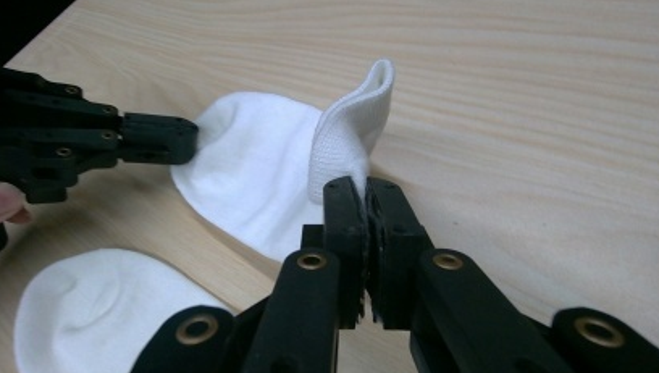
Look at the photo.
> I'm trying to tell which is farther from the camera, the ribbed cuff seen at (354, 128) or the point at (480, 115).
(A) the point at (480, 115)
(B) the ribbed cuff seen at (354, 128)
A
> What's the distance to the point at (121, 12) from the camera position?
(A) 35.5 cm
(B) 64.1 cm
A
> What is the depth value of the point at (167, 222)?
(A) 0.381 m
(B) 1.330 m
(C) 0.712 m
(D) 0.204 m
D
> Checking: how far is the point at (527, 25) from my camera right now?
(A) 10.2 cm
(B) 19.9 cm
B
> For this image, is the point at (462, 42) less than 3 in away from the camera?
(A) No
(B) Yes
A
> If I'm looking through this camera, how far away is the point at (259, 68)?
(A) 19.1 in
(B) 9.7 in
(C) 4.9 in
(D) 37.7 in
B
